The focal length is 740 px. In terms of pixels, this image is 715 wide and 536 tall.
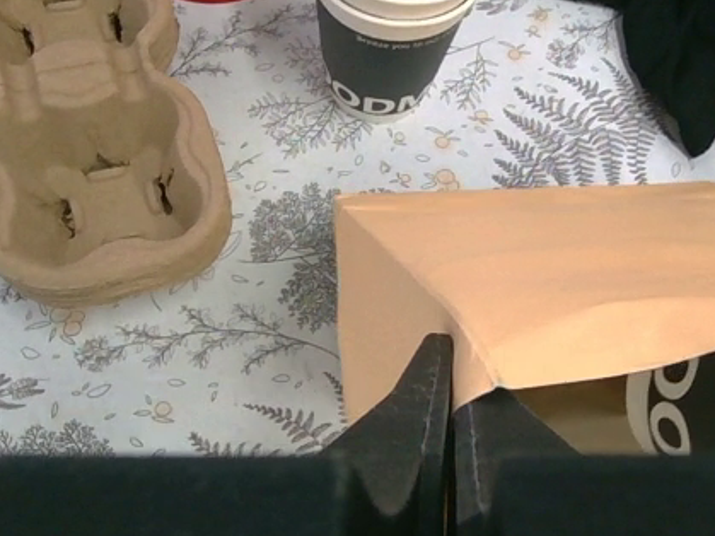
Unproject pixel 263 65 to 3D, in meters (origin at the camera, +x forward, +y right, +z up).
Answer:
(0.461, -0.056, 0.124)

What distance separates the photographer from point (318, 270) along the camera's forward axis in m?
0.416

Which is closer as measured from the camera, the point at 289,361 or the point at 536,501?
the point at 536,501

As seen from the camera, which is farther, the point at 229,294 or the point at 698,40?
the point at 698,40

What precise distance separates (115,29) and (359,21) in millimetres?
160

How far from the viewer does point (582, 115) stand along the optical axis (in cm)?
46.7

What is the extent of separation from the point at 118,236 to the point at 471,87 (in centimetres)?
23.2

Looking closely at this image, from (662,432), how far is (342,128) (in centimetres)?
27.6

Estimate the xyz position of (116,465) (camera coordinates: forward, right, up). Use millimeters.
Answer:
(36, -11, -9)

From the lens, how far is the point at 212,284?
40.8 cm

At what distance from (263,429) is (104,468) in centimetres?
35.6

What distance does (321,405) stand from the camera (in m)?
0.389

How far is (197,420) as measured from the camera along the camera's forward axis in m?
0.383

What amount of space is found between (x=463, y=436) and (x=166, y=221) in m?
0.318

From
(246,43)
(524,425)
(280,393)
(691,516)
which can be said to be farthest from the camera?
(246,43)

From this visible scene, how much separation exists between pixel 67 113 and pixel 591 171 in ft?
0.972

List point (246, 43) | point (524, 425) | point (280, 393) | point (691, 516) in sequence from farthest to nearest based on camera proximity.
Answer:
point (246, 43) → point (280, 393) → point (524, 425) → point (691, 516)

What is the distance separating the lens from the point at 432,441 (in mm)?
89

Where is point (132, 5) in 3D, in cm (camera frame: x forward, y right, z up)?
(39.9, -11.5, 13.7)

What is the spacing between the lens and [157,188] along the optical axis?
0.390m

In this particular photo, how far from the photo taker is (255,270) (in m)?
0.413

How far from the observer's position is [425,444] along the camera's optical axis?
8.8 cm

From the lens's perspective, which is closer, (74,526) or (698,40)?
(74,526)
